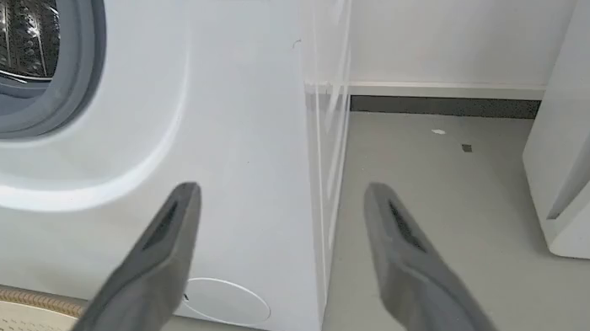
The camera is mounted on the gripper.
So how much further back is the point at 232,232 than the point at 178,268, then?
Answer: About 297 millimeters.
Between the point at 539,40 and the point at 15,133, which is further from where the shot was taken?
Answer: The point at 539,40.
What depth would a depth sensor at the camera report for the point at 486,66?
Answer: About 771 millimeters.
